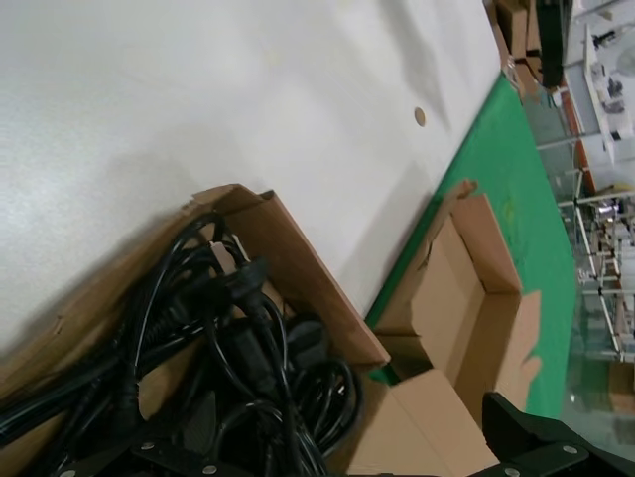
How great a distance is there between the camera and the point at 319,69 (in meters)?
0.388

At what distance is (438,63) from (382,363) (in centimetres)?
47.4

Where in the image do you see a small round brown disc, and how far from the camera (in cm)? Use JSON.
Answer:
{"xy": [419, 116], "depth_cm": 52.4}

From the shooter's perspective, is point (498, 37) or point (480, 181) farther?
point (498, 37)

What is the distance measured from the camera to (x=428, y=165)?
0.526 m

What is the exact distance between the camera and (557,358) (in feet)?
2.626

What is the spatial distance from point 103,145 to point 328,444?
0.243m

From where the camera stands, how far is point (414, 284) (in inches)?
15.15

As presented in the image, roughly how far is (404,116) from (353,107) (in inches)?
4.12

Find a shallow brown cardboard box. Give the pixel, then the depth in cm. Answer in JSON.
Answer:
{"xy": [299, 262], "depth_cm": 27.8}

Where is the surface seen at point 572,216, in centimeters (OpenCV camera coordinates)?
(285.2, -27.8, 433.7)

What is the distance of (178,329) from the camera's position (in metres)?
0.231

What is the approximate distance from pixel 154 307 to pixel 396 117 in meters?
0.375

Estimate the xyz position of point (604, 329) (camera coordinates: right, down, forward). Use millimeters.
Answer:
(3463, 1075, 4670)

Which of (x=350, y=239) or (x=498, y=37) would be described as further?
(x=498, y=37)

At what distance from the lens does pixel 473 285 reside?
56.4 centimetres

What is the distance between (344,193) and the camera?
393 millimetres

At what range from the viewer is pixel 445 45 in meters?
0.618

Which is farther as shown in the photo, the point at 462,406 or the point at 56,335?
the point at 462,406
